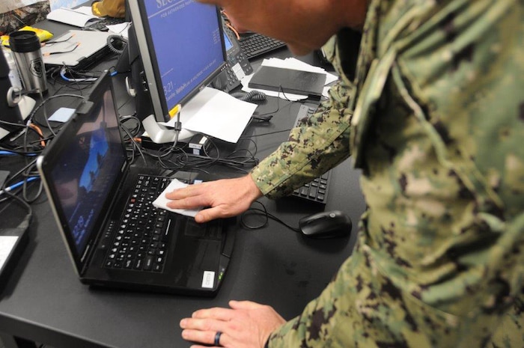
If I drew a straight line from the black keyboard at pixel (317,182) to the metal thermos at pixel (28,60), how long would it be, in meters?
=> 1.01m
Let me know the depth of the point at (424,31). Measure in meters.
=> 0.82m
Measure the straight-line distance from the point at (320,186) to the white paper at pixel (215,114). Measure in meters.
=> 0.43m
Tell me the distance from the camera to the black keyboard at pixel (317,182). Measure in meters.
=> 1.47m
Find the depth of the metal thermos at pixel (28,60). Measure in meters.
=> 1.70m
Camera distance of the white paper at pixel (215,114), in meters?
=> 1.66m
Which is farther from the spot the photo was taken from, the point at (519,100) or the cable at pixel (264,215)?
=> The cable at pixel (264,215)
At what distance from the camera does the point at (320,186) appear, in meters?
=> 1.46m
